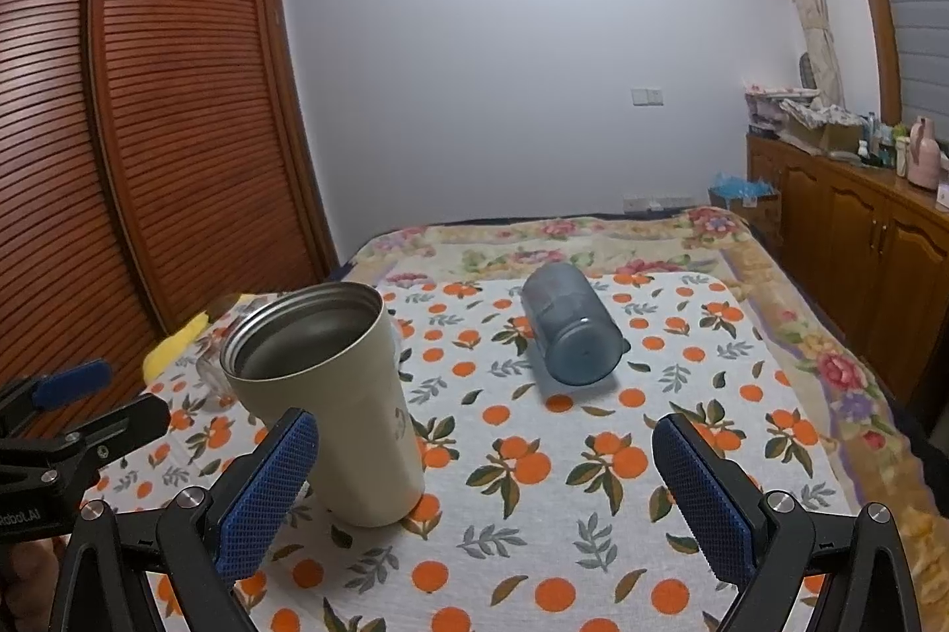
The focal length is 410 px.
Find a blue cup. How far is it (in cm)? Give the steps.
Position in the image: (573, 324)
Edges: (536, 346), (603, 303)
Size in pixels = √((603 - 536)² + (346 - 303)²) = 80 px
Actual size ≈ 6.1 cm
Depth = focal length × actual size / size in pixels = 410 × 6.1 / 80 = 31.3 cm
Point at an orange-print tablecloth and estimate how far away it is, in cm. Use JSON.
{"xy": [563, 519], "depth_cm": 21.2}
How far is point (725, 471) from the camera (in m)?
0.075
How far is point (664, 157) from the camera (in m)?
2.013
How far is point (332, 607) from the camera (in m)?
0.167
